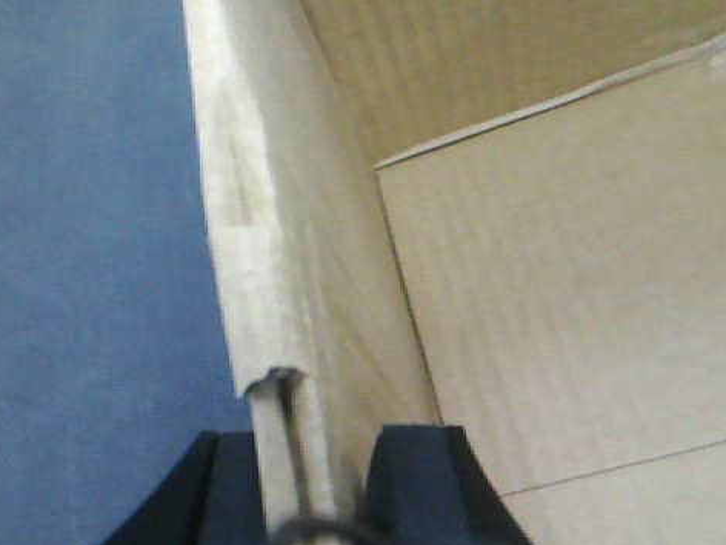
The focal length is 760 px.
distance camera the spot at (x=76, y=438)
I'd say 18.1in.
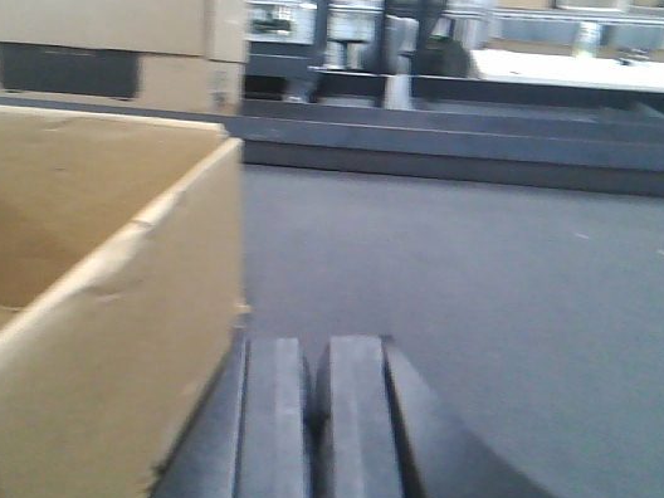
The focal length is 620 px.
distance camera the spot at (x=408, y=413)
I'd say 3.5in.
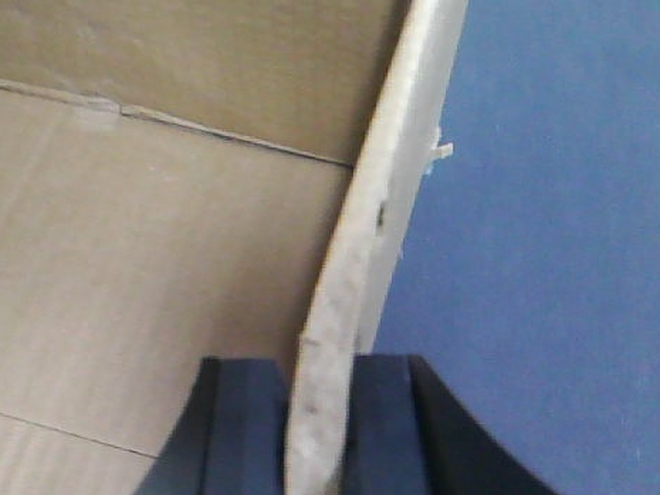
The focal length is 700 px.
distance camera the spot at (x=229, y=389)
I'd say 3.9in.
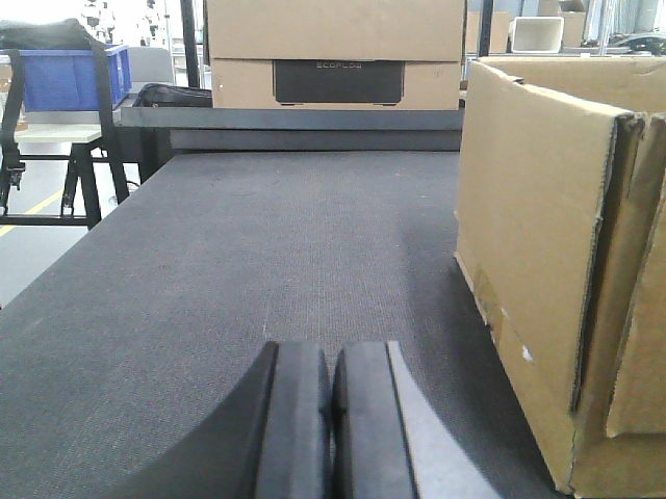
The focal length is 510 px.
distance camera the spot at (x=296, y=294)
I'd say 18.4in.
